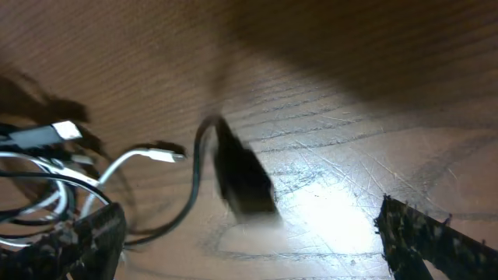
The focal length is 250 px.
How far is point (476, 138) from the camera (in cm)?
12.3
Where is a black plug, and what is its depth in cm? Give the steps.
Position in the image: (246, 186)
Edges: (216, 173), (259, 162)
Apparent size = sqrt((259 - 216)^2 + (173 - 162)^2) = 44 px
Physical size ≈ 3.0 cm
Depth = focal length * physical size / apparent size = 250 * 3.0 / 44 = 17.0 cm
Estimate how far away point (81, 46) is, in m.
0.166
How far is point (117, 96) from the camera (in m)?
0.171
